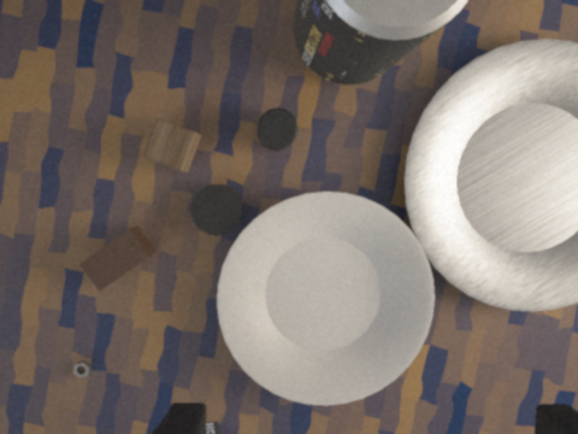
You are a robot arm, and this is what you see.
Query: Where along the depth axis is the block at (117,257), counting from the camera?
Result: Roughly 11.1 inches
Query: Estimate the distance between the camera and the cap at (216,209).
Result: Roughly 11.5 inches
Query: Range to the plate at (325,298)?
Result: Roughly 12.3 inches
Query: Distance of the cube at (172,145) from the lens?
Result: Roughly 10.8 inches
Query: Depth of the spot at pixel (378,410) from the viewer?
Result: Roughly 12.9 inches
